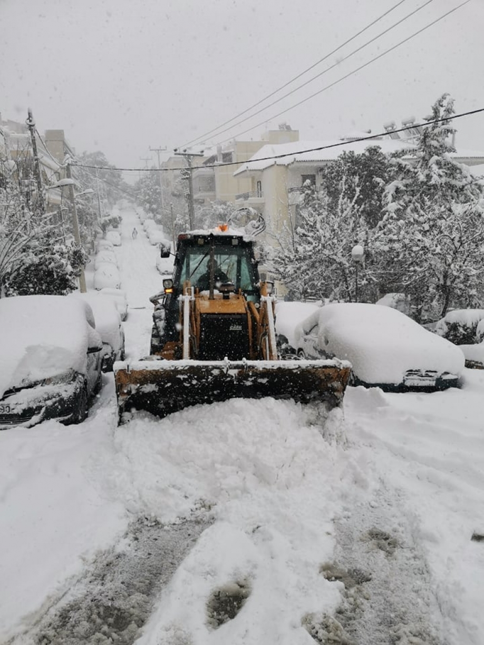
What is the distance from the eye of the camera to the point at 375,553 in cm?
314

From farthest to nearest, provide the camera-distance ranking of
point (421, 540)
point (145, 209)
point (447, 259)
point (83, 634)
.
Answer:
point (145, 209) → point (447, 259) → point (421, 540) → point (83, 634)

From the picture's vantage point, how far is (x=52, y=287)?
1308 cm

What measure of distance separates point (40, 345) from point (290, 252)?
47.2 feet

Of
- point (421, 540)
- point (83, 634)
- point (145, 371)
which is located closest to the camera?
point (83, 634)

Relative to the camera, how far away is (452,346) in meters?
6.66

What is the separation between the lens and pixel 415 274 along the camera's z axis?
44.9ft

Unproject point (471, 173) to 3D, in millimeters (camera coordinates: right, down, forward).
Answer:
(9703, -6308, 19188)

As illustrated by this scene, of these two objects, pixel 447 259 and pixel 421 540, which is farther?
pixel 447 259

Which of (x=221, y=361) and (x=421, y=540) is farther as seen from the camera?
(x=221, y=361)

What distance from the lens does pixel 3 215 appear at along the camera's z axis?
11.1 m

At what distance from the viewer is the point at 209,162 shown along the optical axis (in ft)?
168

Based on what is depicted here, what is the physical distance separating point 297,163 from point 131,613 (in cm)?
2776

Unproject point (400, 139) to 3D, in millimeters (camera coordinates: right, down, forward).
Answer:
(11272, -12955, 32125)

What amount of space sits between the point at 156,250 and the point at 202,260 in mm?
37149

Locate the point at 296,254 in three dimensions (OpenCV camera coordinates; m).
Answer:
(2.02, -2.54, 16.95)

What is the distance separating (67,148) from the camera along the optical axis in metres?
45.8

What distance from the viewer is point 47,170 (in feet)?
111

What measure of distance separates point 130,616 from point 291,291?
17.3 metres

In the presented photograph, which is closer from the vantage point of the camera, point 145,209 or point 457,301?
point 457,301

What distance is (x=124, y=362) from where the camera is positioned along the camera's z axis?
4.38 meters

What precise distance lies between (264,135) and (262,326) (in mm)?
41225

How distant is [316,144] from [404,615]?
3069 cm
